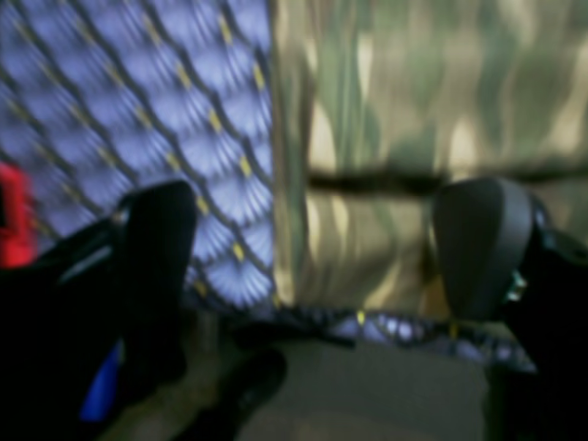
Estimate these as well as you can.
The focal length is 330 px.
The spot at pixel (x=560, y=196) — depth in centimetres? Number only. 12.1
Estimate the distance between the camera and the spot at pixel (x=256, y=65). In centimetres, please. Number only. 15.3
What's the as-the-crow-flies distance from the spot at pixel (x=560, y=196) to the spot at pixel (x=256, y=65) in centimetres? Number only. 13.8
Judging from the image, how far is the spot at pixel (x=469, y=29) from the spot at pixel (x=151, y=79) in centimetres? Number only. 14.3
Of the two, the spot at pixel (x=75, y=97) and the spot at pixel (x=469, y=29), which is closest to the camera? spot at pixel (x=469, y=29)
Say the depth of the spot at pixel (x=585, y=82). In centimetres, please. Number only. 11.6
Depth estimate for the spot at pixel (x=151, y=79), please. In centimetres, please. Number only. 16.7
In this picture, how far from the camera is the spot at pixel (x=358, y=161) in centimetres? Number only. 13.8
